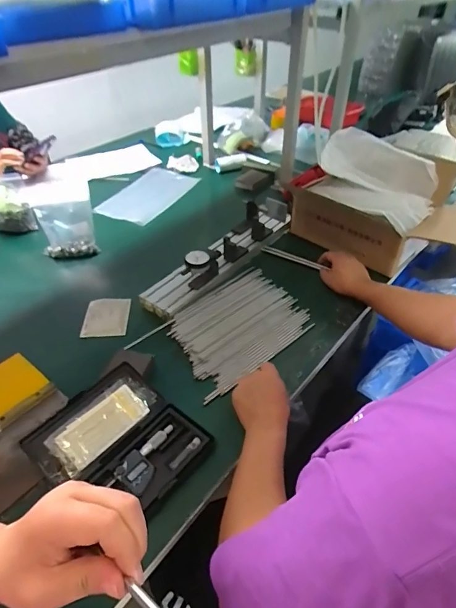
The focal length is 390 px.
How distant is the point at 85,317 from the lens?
2.574 feet

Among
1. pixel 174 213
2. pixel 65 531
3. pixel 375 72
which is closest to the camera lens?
pixel 65 531

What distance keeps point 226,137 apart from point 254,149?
11.1 centimetres

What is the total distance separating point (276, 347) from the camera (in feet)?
2.444

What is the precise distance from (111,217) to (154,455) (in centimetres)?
66.2

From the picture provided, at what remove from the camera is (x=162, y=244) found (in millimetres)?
1114

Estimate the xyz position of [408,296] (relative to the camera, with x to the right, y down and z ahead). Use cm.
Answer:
(35.1, -1.4, 77.0)

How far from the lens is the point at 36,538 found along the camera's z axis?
0.764ft

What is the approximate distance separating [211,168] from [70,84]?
477 mm

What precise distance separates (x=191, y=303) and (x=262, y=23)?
60.0 centimetres

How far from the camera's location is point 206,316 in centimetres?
80.1

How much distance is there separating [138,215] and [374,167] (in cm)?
63.4

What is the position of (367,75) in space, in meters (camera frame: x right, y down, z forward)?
(0.640, -1.046, 1.805)

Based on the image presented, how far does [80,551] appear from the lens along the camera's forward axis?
0.243 meters

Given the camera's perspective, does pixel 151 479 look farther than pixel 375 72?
No

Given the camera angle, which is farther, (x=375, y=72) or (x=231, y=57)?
(x=375, y=72)

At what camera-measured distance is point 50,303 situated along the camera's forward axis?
0.787 metres

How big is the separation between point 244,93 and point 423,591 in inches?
61.76

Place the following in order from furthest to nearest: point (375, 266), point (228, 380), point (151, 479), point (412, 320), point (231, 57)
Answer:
point (231, 57) > point (375, 266) > point (412, 320) > point (228, 380) > point (151, 479)

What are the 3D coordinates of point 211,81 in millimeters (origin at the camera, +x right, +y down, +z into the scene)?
(-56, -728, 1290)

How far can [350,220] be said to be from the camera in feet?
2.785

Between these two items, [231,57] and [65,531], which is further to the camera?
[231,57]

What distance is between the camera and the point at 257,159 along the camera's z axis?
1306 millimetres
